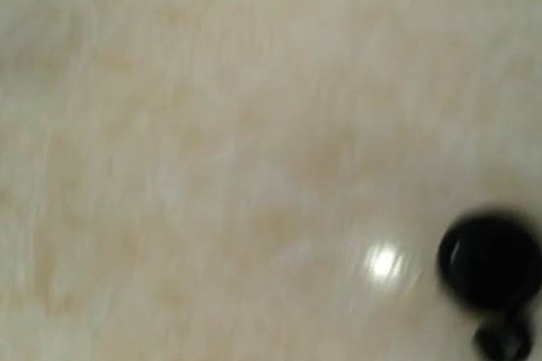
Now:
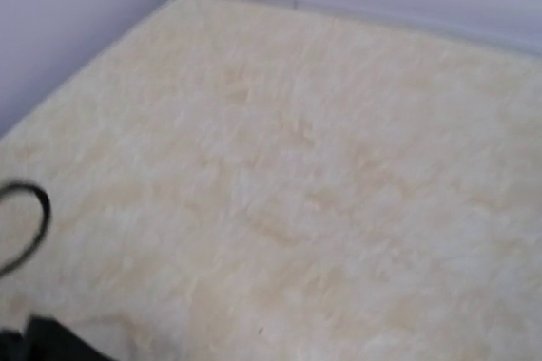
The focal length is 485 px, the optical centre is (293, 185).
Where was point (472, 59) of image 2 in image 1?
out of view
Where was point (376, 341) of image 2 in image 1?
[227, 161]
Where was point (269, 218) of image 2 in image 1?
[120, 59]
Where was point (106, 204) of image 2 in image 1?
out of view
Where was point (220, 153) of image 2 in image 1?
[75, 9]
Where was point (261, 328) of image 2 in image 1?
[113, 175]
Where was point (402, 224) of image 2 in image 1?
[254, 28]
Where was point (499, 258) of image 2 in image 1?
[366, 40]
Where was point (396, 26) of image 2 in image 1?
out of view
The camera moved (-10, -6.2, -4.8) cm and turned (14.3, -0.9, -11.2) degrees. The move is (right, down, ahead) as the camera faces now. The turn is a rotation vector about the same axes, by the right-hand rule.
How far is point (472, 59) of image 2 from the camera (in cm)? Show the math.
Same point in image 1: out of view, so can't triangulate
Depth ≈ 51.9 cm
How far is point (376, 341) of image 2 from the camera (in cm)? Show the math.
Same point in image 1: (227, 161)
Lens distortion: small
Corrected for the turn = (227, 161) rotated by (-14.3, 0.9, 11.2) degrees = (228, 271)
Disparity in x = 228 − 376 = -148 px
Pixels from centre = 228 − 293 = -65 px
Depth = (focal length × move right − pixels from centre × move ahead) / disparity = (485 × (-10) − (-65) × (-4.8)) / (-148) = (-4850 − 312) / (-148) = -5162 / (-148) = 34.9 cm
